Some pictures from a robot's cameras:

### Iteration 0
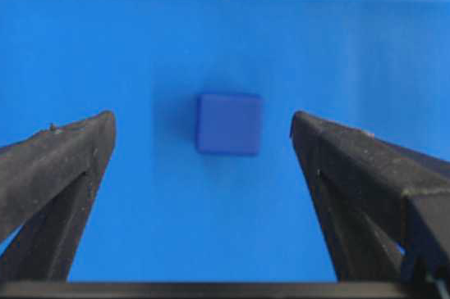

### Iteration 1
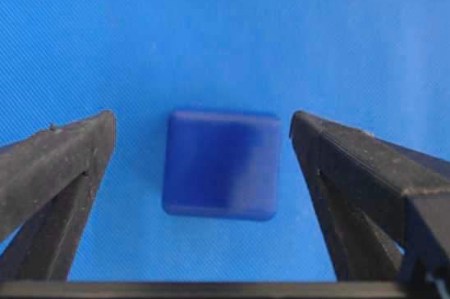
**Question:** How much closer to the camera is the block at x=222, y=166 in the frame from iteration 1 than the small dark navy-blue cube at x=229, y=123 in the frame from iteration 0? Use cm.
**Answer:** 13.6 centimetres

